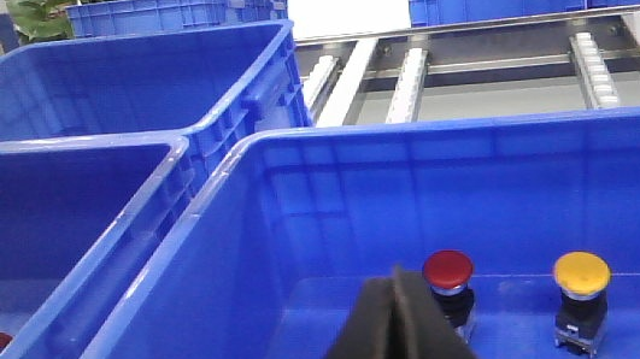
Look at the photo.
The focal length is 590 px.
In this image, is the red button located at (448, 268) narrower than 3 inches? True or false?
true
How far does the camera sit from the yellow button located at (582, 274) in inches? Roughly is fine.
17
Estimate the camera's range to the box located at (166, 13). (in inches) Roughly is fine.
63
